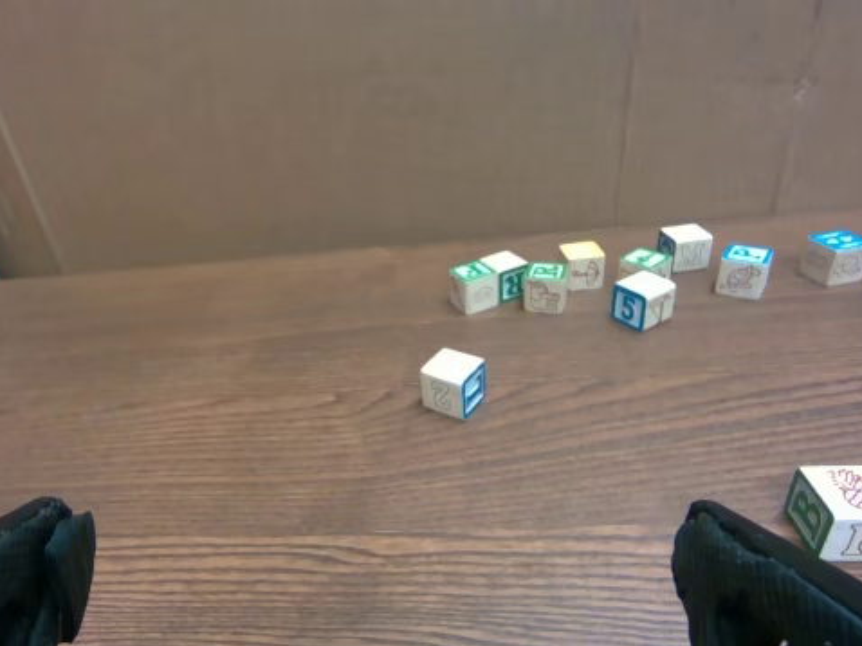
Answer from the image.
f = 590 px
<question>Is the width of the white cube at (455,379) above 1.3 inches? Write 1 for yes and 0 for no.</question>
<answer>1</answer>
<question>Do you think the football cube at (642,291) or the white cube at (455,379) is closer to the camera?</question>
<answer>The white cube</answer>
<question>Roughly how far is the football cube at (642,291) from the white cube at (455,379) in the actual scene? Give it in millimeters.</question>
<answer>Approx. 163 millimeters</answer>
